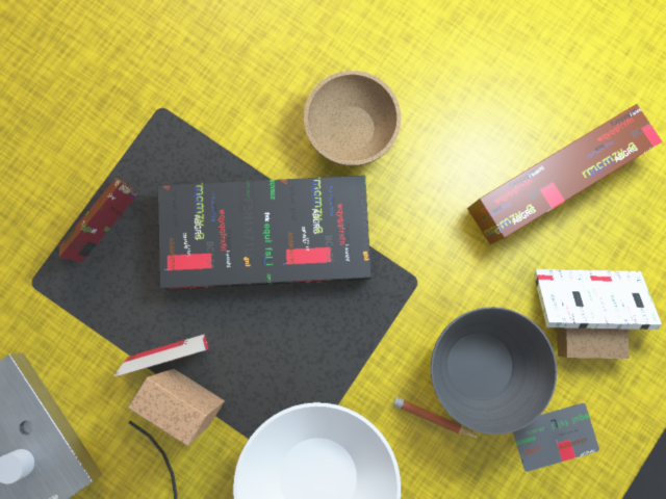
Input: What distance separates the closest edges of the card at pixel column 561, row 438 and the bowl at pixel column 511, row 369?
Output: 3.1 cm.
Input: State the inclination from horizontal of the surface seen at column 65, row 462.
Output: 0°.
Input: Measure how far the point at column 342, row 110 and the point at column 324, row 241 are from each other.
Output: 15.7 cm.
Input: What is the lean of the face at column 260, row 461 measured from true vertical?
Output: 43°.
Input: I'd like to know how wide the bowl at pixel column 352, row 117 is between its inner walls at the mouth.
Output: 9.6 cm.
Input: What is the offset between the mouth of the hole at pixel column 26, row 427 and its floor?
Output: 1.0 cm.
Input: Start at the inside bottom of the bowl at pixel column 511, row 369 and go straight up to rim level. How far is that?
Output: 6.1 cm.
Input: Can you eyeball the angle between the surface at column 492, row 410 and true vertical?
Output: 33°.
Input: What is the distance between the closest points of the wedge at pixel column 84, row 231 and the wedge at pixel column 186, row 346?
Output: 11.8 cm.
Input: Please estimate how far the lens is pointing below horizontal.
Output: 84°.
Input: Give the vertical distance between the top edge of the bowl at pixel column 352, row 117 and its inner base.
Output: 4.1 cm.
